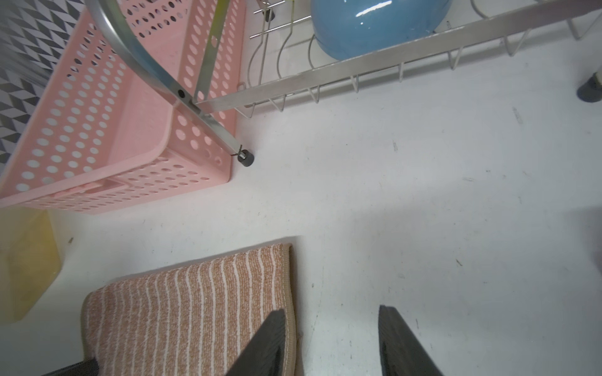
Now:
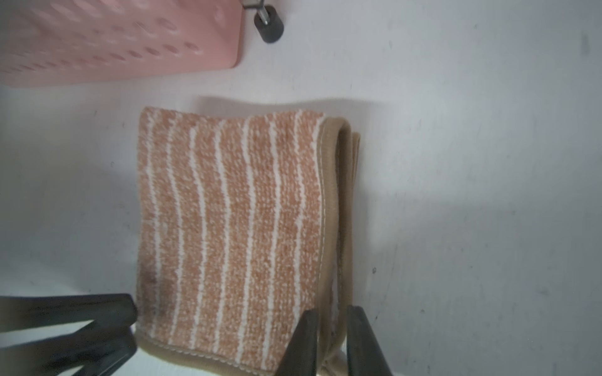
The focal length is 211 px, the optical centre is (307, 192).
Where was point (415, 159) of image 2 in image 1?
[329, 217]
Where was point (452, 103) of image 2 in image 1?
[343, 184]
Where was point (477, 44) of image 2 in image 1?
[350, 153]
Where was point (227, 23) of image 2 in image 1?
[223, 163]
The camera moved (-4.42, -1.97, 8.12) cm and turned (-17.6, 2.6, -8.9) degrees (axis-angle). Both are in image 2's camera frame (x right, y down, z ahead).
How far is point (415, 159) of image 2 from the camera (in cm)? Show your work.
Match in image 1: (329, 217)
Lens distortion: small
Corrected for the turn = (329, 217) rotated by (17.6, -2.6, 8.9) degrees = (320, 154)
Disparity in x = 320 − 415 = -95 px
Pixels from centre = 320 − 307 = 13 px
Depth = (focal length × move right − pixels from centre × move ahead) ÷ disparity = (211 × (-4.42) − 13 × 8.12) ÷ (-95) = (-932.62 − 105.56) ÷ (-95) = -1038.18 ÷ (-95) = 10.9 cm
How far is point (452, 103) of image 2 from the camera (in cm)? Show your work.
Match in image 1: (343, 184)
Lens distortion: small
Corrected for the turn = (343, 184) rotated by (17.6, -2.6, 8.9) degrees = (341, 122)
Disparity in x = 341 − 452 = -111 px
Pixels from centre = 341 − 307 = 34 px
Depth = (focal length × move right − pixels from centre × move ahead) ÷ disparity = (211 × (-4.42) − 34 × 8.12) ÷ (-111) = (-932.62 − 276.08) ÷ (-111) = -1208.7 ÷ (-111) = 10.9 cm
